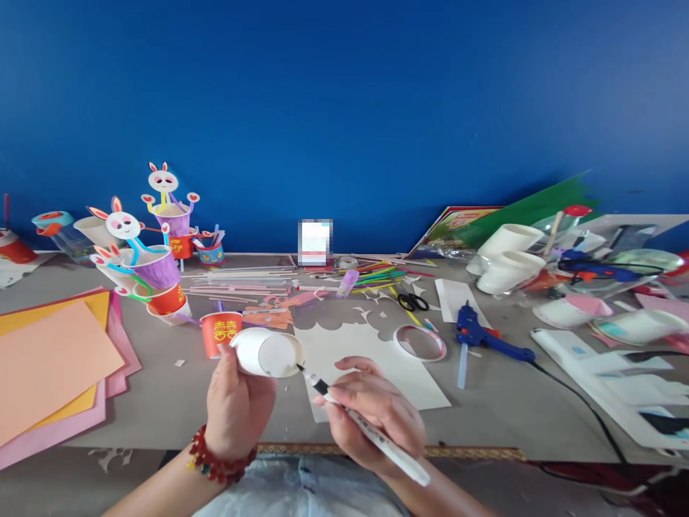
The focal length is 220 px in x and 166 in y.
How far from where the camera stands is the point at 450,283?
24.54 inches

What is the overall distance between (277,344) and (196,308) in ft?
1.03

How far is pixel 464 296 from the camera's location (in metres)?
0.61

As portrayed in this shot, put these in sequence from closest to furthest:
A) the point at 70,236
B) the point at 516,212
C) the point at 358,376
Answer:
the point at 358,376 < the point at 70,236 < the point at 516,212

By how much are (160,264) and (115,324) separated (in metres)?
0.26

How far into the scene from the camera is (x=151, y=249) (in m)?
0.28

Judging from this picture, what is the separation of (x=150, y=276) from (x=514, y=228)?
731 mm

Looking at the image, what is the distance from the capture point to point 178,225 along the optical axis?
0.38m

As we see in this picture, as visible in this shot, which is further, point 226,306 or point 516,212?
point 516,212

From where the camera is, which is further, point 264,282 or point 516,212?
point 516,212

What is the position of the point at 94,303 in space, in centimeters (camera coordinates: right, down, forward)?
(-52.5, 13.3, 35.3)

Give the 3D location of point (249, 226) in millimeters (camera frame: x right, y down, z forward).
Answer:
(-292, -135, 656)

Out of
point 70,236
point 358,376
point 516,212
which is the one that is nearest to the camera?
point 358,376

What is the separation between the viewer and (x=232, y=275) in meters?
0.51

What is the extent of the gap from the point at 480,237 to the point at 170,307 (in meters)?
0.75

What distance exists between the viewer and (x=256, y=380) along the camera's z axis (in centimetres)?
25.0

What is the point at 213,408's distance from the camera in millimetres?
205

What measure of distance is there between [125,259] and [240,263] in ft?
0.97

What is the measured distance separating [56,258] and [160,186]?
470mm

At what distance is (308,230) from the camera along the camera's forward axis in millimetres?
534

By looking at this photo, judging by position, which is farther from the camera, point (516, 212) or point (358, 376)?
point (516, 212)

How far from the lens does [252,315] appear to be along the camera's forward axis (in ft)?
1.41

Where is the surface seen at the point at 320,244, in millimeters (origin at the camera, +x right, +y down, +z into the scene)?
(-57, -46, 541)
